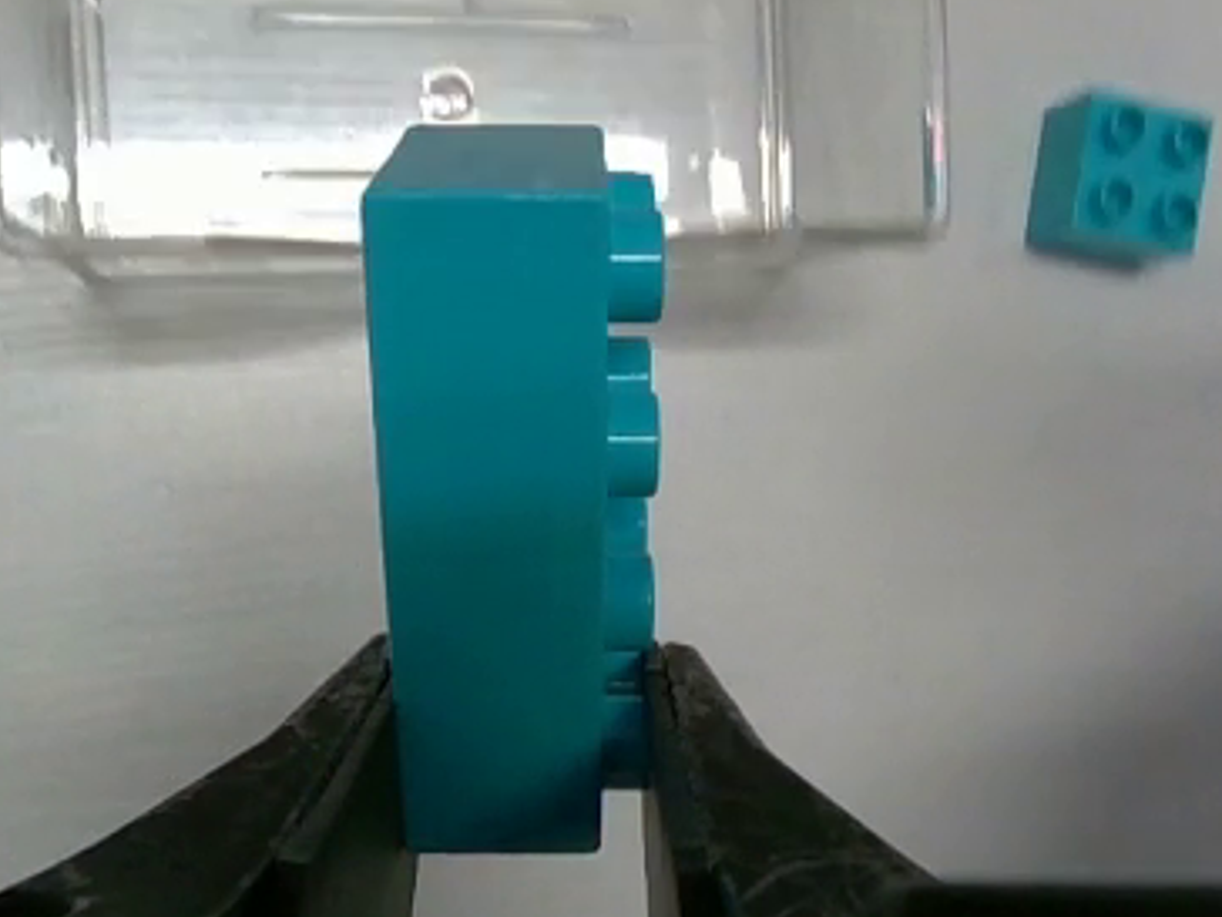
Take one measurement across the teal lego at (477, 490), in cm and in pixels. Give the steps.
True span ≈ 2.4 cm
Edge pixels: (381, 490), (652, 490)
Span in pixels = 652 - 381 = 271 px
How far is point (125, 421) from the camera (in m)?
0.267
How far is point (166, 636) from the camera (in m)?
0.271
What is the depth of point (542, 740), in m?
0.124
